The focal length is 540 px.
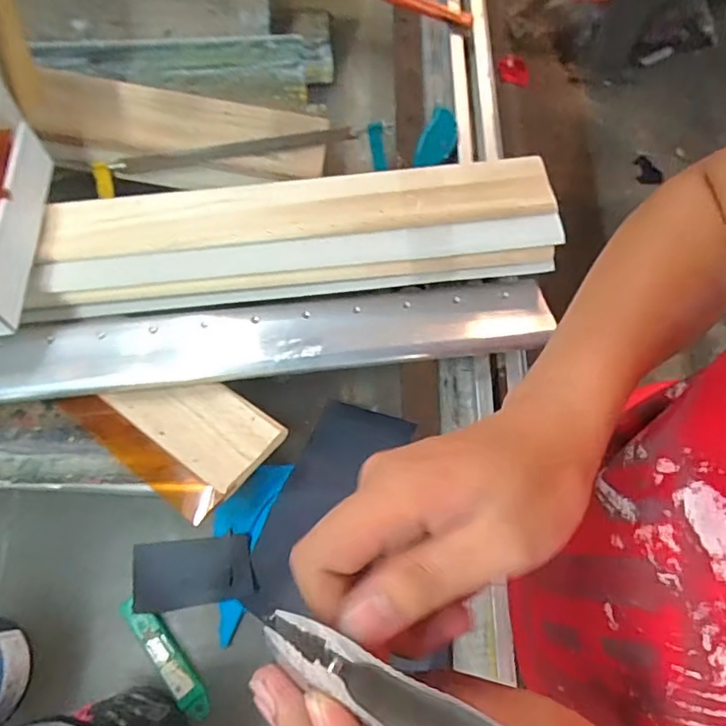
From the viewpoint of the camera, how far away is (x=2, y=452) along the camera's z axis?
537 millimetres

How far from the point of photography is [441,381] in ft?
1.991

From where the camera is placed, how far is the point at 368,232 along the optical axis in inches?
22.16

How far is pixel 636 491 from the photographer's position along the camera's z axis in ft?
0.962

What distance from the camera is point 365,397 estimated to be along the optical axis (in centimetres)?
60.1

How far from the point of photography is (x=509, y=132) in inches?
66.26

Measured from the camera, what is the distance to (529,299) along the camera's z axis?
58.1cm

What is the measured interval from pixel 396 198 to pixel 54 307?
38.2 centimetres

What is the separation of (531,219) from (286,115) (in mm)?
330

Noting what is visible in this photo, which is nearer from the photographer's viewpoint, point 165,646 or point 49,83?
point 165,646

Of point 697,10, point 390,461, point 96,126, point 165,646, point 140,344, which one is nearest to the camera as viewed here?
point 390,461

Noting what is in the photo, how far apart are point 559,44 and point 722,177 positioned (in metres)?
1.721

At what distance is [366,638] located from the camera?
0.183 m

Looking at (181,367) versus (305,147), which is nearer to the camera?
(181,367)

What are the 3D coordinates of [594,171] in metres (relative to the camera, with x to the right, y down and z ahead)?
(0.740, -0.613, 1.743)

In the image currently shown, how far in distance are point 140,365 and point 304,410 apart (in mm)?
173

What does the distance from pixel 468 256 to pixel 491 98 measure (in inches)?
11.00

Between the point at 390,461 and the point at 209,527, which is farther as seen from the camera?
the point at 209,527

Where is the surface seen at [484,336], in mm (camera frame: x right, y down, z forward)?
(124, -27, 556)

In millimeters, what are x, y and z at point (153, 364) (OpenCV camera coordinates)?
(-209, 1, 543)

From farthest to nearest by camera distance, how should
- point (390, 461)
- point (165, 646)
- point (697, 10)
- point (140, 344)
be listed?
point (697, 10) → point (140, 344) → point (165, 646) → point (390, 461)

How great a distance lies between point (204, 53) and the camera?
67.8 centimetres

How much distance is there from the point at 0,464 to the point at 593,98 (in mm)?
1848
